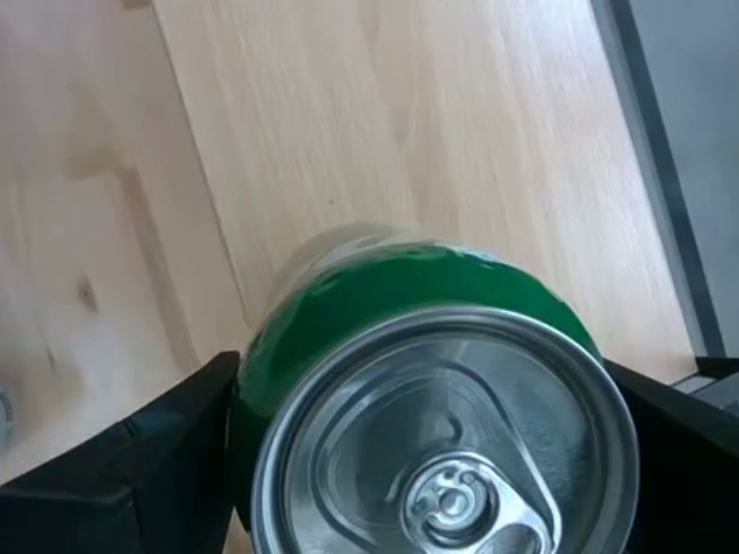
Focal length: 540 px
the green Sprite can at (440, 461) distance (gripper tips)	0.04 metres
